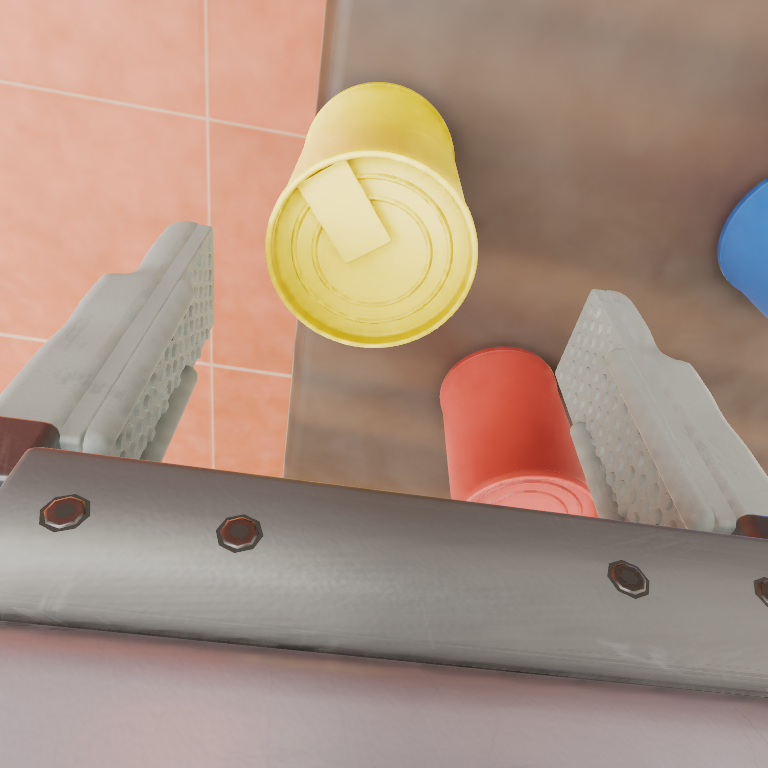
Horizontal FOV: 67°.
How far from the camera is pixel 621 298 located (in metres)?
0.144

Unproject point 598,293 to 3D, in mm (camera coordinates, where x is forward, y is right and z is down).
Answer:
(145, 54, -23)

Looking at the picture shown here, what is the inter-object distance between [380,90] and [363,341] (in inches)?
3.42

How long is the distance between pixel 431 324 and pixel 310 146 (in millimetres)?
61

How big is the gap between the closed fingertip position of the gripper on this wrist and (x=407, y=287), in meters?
0.011

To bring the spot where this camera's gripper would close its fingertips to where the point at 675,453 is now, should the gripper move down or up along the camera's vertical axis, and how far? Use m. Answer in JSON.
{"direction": "down", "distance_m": 0.033}

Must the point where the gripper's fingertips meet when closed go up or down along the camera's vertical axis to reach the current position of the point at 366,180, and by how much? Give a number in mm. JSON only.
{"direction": "up", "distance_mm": 29}

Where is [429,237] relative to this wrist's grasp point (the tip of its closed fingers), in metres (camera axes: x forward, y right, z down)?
(-0.001, 0.008, -0.017)

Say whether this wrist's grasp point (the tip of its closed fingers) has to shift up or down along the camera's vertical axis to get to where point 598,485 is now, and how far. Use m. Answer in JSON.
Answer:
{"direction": "down", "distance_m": 0.043}

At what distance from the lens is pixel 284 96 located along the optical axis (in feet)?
3.004

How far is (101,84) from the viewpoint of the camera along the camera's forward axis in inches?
35.82

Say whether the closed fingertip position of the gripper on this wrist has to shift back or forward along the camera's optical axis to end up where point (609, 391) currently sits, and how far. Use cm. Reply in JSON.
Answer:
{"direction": "back", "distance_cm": 2.2}

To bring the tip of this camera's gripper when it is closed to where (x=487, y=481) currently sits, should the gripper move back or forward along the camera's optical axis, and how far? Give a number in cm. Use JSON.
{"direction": "forward", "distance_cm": 5.3}

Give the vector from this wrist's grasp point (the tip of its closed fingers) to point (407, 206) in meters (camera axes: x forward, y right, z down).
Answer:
(-0.006, 0.002, -0.024)

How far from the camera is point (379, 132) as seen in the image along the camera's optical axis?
0.492 feet

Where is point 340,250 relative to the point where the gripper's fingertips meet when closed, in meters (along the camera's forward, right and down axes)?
(0.000, -0.015, -0.014)

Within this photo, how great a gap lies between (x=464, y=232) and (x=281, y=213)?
0.047 m

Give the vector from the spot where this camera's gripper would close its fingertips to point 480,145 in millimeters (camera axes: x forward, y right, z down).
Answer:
(58, 31, -66)

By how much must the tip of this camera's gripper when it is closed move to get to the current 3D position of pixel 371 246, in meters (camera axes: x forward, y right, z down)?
(-0.001, -0.007, -0.015)

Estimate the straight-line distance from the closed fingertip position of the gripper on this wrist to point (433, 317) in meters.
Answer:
0.017
